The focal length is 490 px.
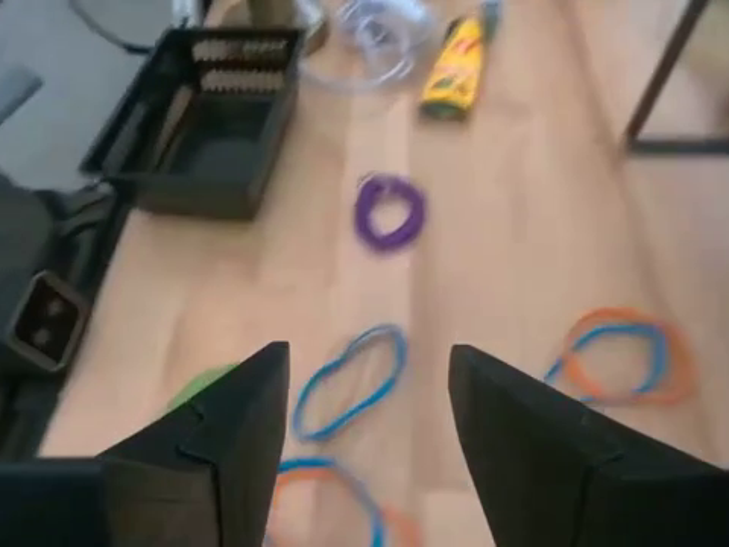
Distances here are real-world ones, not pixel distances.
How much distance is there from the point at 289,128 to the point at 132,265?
6.14 inches

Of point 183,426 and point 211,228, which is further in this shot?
point 211,228

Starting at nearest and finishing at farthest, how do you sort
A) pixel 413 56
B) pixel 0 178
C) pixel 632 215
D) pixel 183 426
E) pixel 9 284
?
pixel 183 426 < pixel 9 284 < pixel 632 215 < pixel 413 56 < pixel 0 178

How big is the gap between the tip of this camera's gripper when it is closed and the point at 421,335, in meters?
0.171

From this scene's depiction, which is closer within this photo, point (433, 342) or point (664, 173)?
point (433, 342)

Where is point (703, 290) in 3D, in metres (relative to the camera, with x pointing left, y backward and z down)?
(-0.187, -0.282, 0.010)

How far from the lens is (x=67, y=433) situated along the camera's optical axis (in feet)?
0.850

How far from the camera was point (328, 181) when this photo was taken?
0.345 m

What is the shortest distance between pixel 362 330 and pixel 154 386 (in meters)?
0.122

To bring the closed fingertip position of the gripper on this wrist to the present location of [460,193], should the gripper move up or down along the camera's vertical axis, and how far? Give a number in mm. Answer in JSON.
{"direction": "up", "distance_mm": 72}

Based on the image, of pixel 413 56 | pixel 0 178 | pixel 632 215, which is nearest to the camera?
pixel 632 215

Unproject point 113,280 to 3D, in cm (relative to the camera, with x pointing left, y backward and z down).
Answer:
(16.5, -31.1, 0.4)

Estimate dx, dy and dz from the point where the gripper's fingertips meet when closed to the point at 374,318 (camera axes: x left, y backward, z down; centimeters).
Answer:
(-0.2, -17.6, 0.7)

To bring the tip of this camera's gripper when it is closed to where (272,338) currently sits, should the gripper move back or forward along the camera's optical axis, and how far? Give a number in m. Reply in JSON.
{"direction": "forward", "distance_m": 0.173}

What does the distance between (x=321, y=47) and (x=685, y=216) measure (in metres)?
0.311

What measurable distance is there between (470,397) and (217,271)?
0.806ft

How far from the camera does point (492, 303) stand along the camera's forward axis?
28.6 centimetres

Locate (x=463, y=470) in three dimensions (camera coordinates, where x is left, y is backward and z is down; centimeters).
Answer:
(-4.7, -23.7, 9.4)

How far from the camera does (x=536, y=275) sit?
29.4 centimetres

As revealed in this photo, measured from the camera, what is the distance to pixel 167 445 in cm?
6.0

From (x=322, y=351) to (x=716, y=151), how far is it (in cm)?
29.0

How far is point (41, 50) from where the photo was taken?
2035mm

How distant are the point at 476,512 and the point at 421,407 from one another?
54 millimetres

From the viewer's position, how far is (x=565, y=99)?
0.375m

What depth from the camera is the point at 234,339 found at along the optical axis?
0.283 metres

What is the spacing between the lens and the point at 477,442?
0.091 metres

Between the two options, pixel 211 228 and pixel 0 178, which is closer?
pixel 211 228
